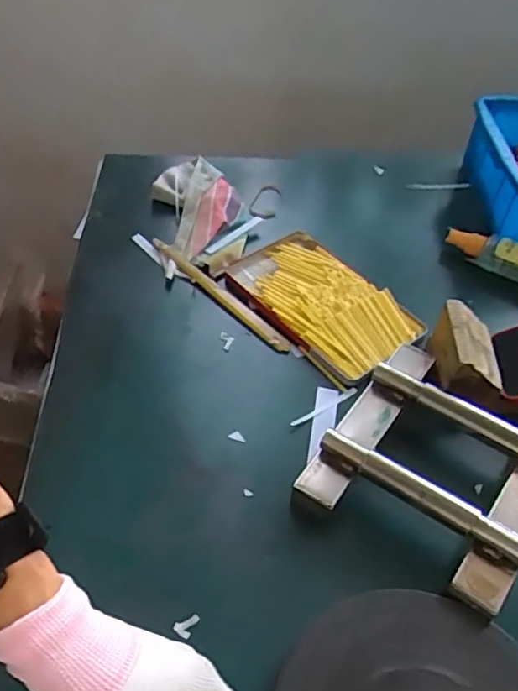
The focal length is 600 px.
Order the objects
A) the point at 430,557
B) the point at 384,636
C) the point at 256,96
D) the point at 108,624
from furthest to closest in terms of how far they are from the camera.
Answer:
the point at 256,96 > the point at 430,557 > the point at 384,636 > the point at 108,624

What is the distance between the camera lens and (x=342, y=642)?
41.6 centimetres

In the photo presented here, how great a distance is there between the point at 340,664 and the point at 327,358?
0.954 feet

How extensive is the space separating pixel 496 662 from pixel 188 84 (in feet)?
4.759

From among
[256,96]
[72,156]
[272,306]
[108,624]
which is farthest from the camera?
[72,156]

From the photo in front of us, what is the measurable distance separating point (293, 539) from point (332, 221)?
23.28 inches

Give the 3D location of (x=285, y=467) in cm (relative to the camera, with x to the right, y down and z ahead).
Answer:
(2.3, 10.9, 52.7)

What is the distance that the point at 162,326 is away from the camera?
0.633 m

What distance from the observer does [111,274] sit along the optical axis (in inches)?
26.69

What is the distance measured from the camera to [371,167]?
83.9cm

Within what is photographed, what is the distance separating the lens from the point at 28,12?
1.587 m

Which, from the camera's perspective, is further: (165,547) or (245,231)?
(245,231)

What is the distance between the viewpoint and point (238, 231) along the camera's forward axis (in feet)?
2.358

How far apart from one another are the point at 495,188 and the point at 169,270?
1.295 feet

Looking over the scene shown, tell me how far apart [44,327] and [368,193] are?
2.357 feet

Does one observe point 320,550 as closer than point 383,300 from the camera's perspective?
Yes

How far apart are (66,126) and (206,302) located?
137.1 cm

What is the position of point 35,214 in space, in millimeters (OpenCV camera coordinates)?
(-610, -351, 1658)

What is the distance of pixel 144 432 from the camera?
0.535 metres

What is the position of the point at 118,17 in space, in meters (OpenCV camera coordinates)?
(-0.330, -0.753, 1.479)

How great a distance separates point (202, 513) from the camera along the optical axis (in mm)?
488

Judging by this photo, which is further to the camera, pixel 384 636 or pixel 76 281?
pixel 76 281

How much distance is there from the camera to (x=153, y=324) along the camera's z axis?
0.637 meters
